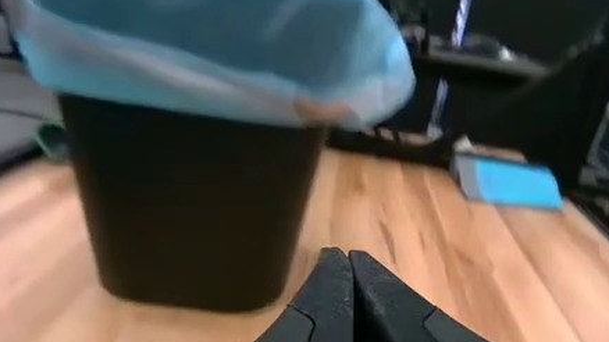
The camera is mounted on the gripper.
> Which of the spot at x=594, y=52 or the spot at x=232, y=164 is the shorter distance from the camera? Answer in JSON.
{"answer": "spot at x=232, y=164"}
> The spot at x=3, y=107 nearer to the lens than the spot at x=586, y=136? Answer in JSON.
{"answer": false}
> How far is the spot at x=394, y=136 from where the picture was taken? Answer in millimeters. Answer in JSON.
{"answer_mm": 730}
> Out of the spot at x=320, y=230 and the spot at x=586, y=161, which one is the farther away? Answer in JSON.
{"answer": "spot at x=586, y=161"}
